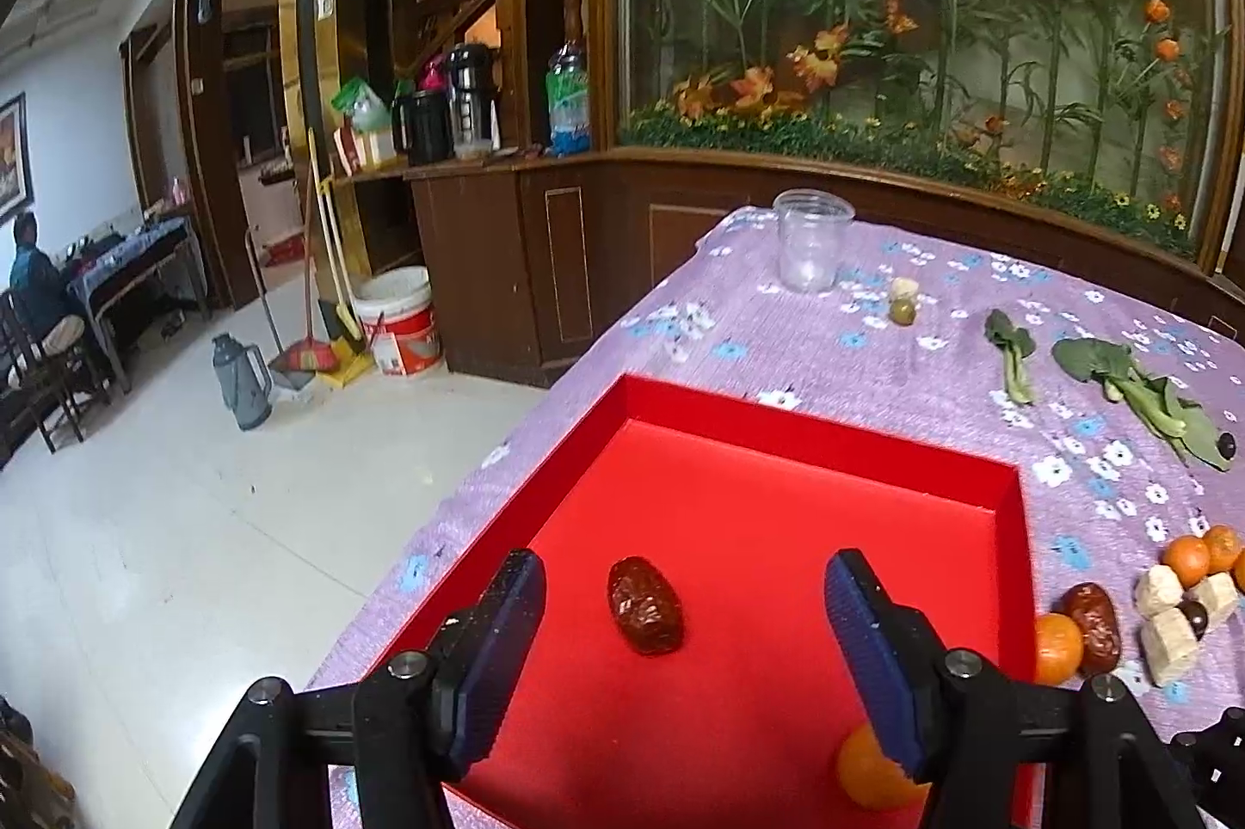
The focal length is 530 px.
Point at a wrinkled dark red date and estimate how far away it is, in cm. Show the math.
Position in the image: (643, 601)
Opposite edges: (615, 621), (675, 591)
Size in the image = √((675 - 615)² + (621 - 591)²) = 67 px
Real size ≈ 2.6 cm
Distance = focal length · real size / size in the image = 530 · 2.6 / 67 = 20.6 cm
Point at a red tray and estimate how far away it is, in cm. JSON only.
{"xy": [681, 772], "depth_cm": 16.0}
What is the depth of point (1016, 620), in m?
0.19
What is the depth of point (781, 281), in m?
0.51
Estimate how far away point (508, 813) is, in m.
0.14
